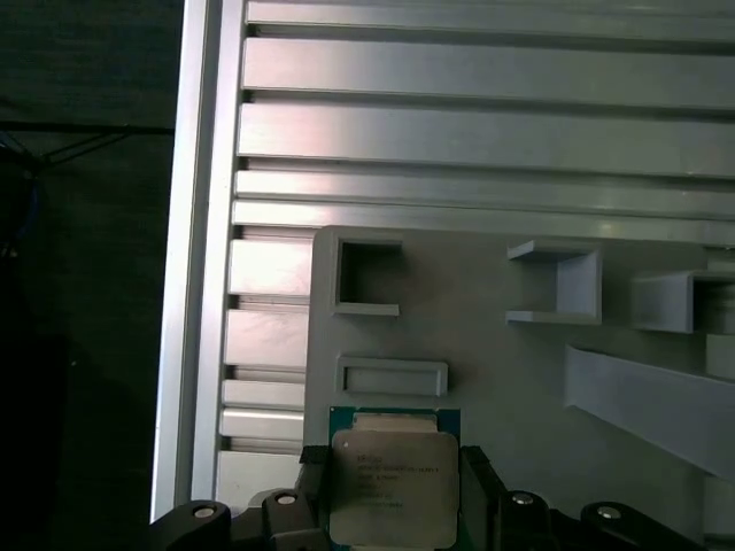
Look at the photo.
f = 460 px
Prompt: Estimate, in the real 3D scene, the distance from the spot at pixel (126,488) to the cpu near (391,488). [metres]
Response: Estimated: 1.18 m.

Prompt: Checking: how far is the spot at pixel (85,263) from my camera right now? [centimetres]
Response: Its depth is about 112 cm.

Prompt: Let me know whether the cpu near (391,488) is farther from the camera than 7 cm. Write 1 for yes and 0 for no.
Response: 1

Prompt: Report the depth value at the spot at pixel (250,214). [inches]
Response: Estimated at 10 in.

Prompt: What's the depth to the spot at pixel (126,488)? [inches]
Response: 43 in.

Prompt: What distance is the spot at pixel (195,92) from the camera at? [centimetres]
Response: The camera is 26 cm from the spot at pixel (195,92).

